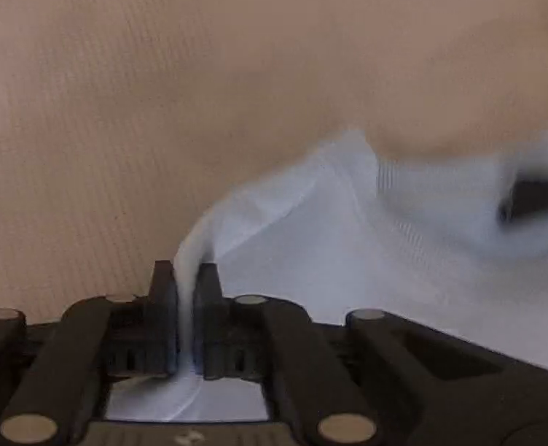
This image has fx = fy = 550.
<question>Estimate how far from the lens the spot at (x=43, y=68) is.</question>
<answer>Roughly 198 millimeters.</answer>
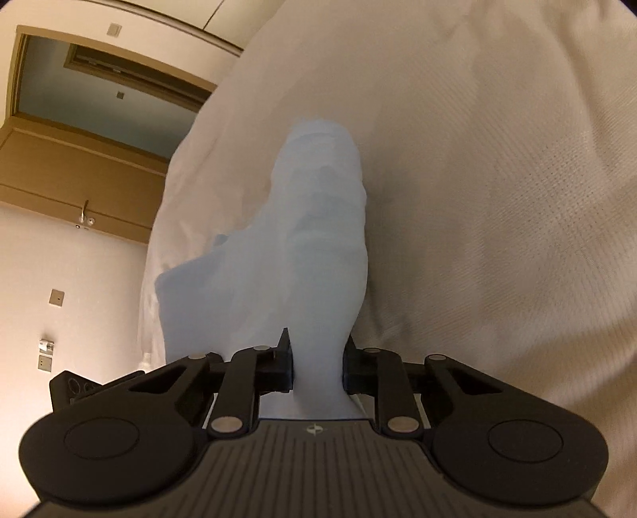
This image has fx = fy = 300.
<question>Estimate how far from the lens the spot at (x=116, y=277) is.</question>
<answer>Roughly 1482 millimeters.</answer>
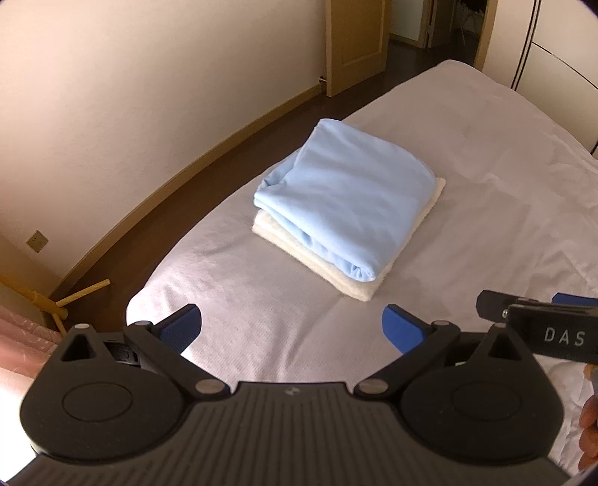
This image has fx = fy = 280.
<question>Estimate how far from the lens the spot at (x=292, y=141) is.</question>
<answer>Roughly 1376 millimeters.</answer>
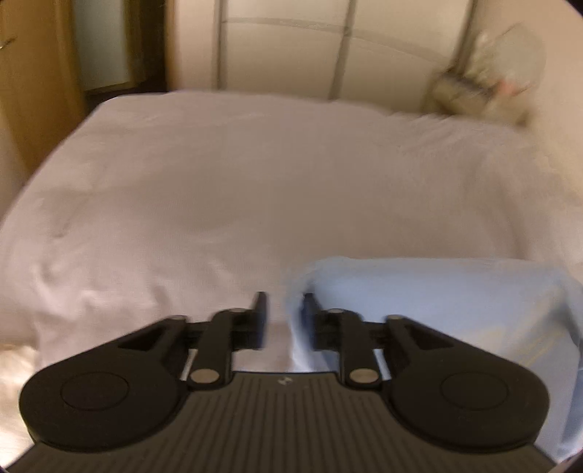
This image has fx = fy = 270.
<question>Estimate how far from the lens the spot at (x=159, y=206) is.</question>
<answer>Roughly 383 millimeters.</answer>
